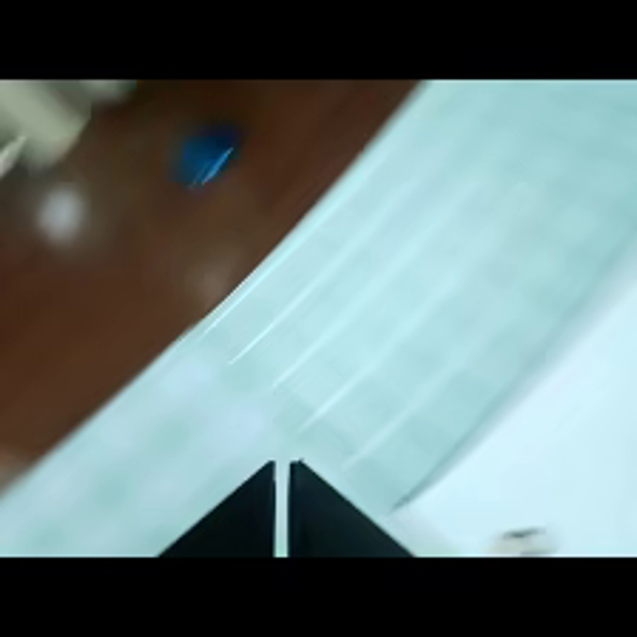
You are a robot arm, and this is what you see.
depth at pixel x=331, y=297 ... 22.0 in
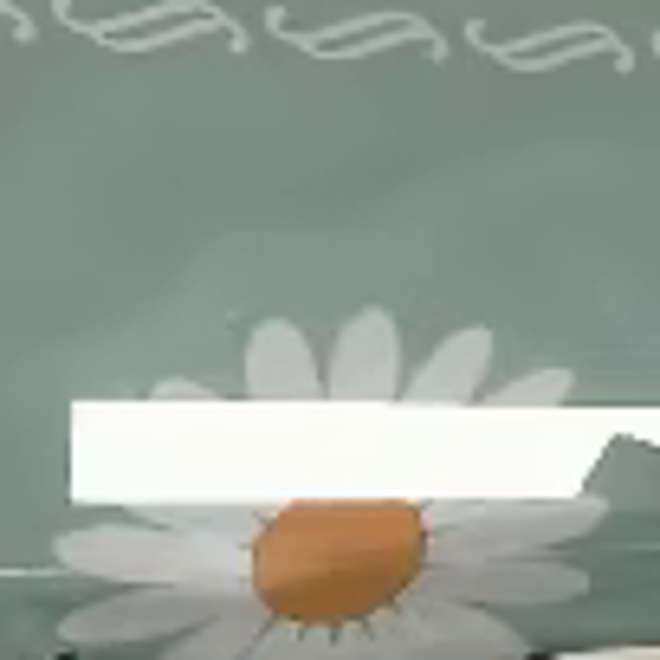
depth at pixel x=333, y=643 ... 13.6 in
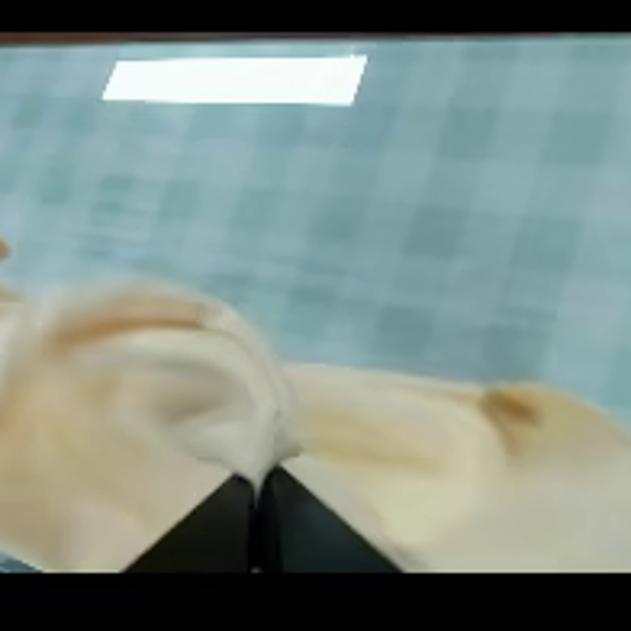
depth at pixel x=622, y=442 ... 17.4 in
